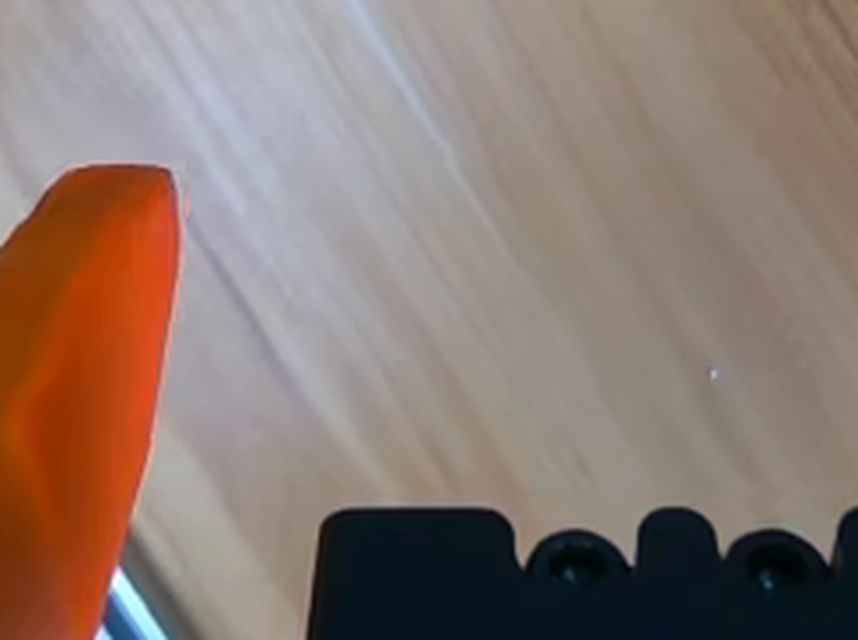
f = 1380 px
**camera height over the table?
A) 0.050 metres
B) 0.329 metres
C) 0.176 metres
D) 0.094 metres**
B)

